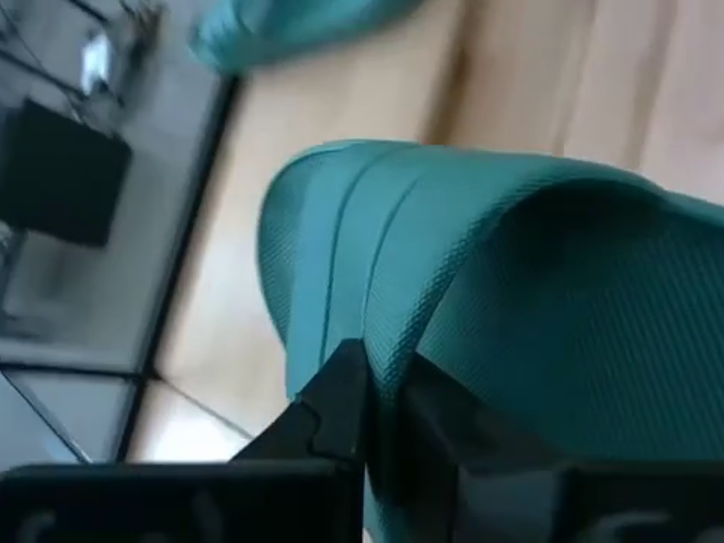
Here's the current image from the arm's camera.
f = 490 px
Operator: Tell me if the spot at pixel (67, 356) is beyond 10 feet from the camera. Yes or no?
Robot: No
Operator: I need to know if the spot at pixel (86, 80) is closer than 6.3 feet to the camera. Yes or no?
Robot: No
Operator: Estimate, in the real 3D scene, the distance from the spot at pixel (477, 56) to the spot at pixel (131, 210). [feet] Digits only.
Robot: 7.7
